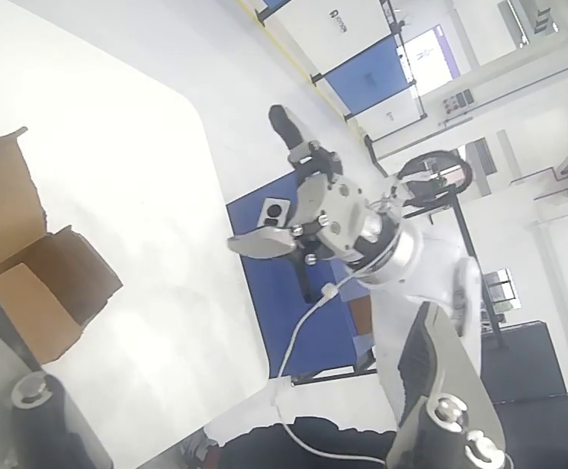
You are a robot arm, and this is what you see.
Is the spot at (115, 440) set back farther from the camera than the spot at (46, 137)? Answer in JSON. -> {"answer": false}
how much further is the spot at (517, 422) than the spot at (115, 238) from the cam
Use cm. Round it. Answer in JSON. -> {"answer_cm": 350}
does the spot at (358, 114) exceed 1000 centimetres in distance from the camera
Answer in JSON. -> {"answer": false}
